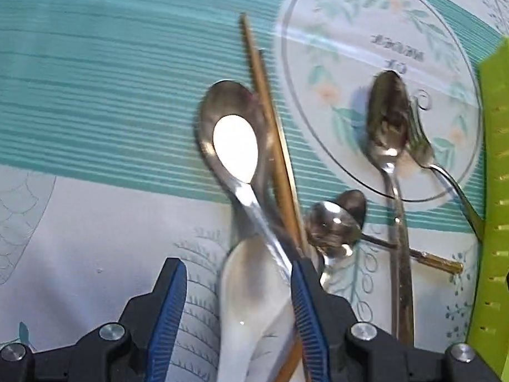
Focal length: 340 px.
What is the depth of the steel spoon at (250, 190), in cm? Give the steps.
Real size ≈ 9.9 cm
Endpoints: (215, 83), (271, 254)
Size in pixels = √((271 − 215)² + (254 − 83)²) = 180 px
Distance from the camera = focal length × real size ÷ size in pixels = 340 × 9.9 ÷ 180 = 18.7 cm
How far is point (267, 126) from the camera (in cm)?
19.5
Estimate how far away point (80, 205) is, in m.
0.17
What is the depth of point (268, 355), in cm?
18.0
